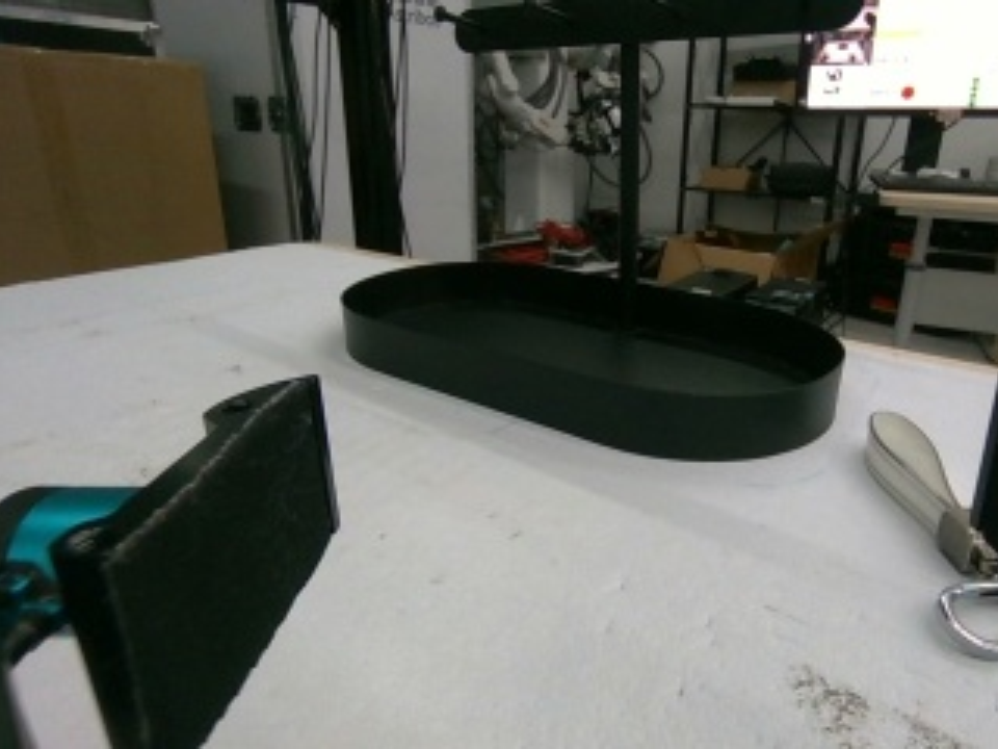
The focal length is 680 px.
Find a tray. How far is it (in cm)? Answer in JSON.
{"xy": [693, 360], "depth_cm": 38.6}
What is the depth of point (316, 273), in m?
0.586
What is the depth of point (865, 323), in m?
2.701
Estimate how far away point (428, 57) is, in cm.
218.4
